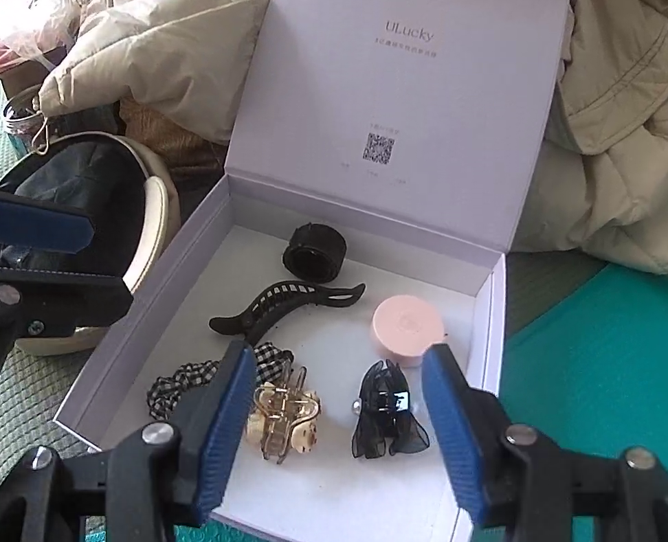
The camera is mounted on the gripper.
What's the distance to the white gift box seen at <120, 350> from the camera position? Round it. 24 centimetres
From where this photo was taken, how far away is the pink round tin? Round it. 28 centimetres
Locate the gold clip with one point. <282, 418>
